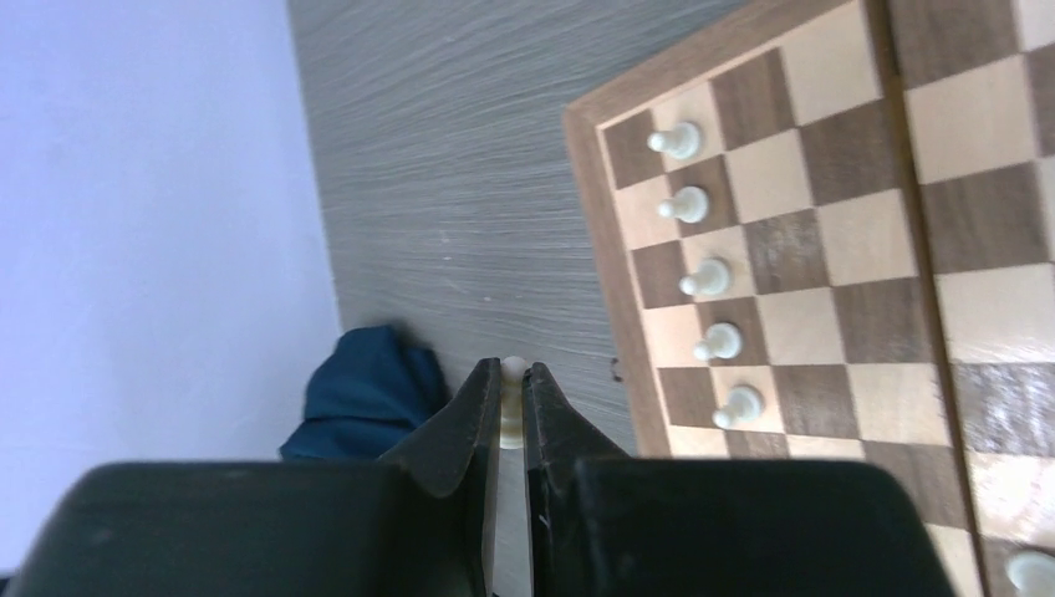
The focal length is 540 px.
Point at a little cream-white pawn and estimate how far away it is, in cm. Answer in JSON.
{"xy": [745, 404], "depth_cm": 23.3}
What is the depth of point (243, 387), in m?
0.646
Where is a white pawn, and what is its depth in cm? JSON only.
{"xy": [687, 205], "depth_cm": 23.3}
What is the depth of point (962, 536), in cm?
18.8
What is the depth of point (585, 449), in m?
0.081
